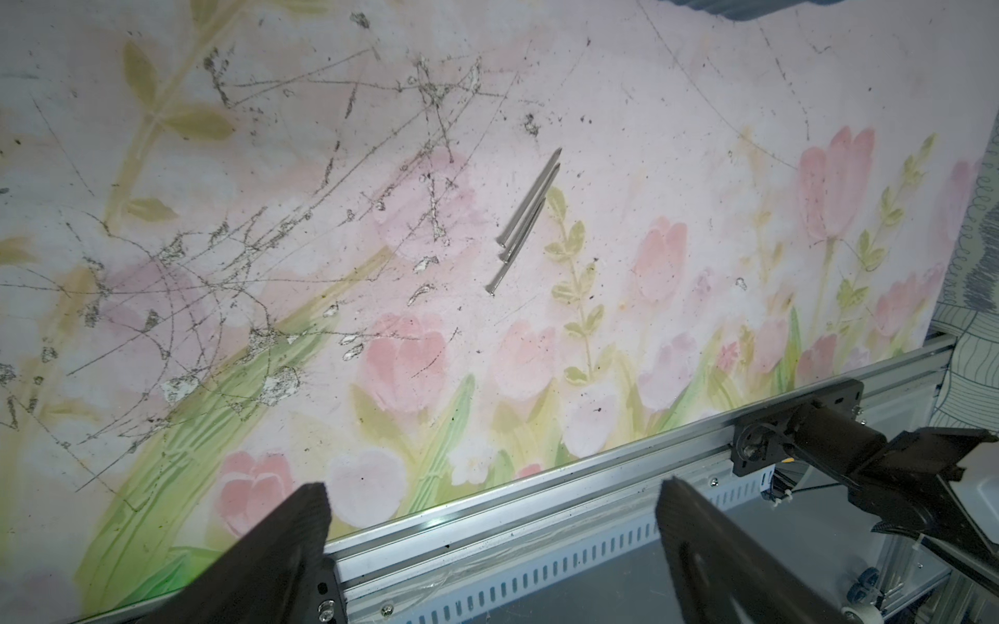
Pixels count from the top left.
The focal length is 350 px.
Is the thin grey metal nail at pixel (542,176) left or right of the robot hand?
right
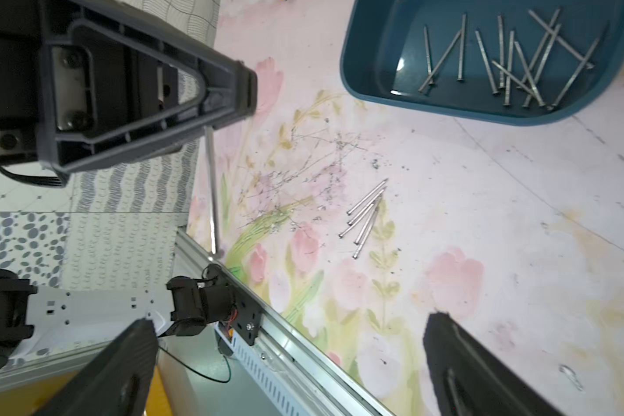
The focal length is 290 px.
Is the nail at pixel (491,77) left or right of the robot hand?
right
